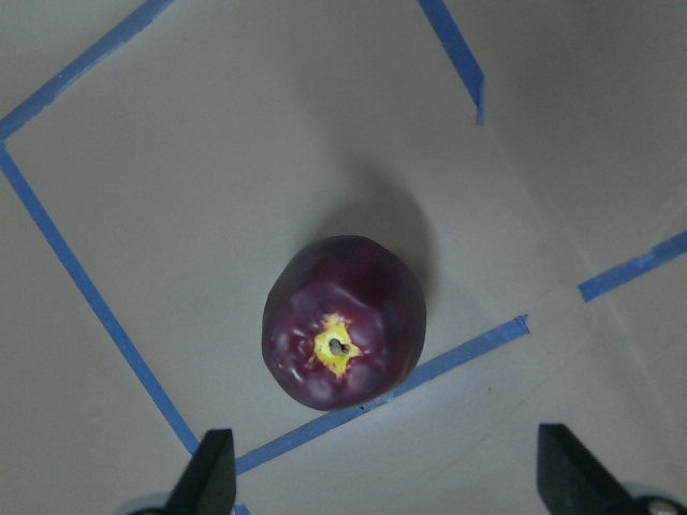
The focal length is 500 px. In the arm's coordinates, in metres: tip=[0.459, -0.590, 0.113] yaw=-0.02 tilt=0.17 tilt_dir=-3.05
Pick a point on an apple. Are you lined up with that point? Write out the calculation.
Apple: pixel (345, 317)
Spot straight below the gripper: (393, 385)
Gap right in the picture ≈ -0.019 m
Gap up in the picture ≈ 0.030 m
Picture right, in the arm's axes = (cos(yaw), sin(yaw)) = (cos(-0.02), sin(-0.02)) = (1.000, -0.020)
Picture up, in the arm's axes = (-sin(yaw), cos(yaw)) = (0.020, 1.000)
Move = gap right × picture right + gap up × picture up = -0.019 × (1.000, -0.020) + 0.030 × (0.020, 1.000) = (-0.018, 0.030) m
Goal = tip + move = (0.459, -0.590) + (-0.018, 0.030) = (0.441, -0.560) m
Distance to move = √((-0.018)² + 0.030²) = 0.035 m
Lined up (within 0.02 m)? 0.035 ≥ 0.02, so no
